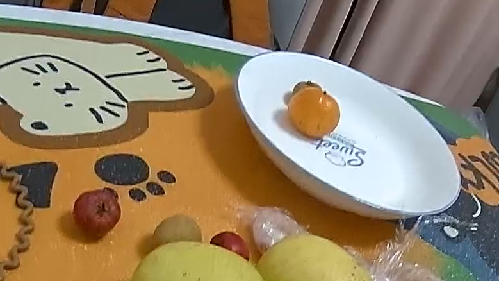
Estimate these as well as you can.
(1) If this image were projected onto a thin translucent screen, which side of the brown round fruit seen at 179,228 would the small red fruit seen at 97,208 seem to be on, left or right, to someone standing beside the projector?
Solution: left
(2) Which side of the brown round fruit seen at 179,228, left or right, should a spoon go if it must sit between the brown round fruit seen at 179,228 and the small red fruit seen at 97,208 in the picture?
Solution: left
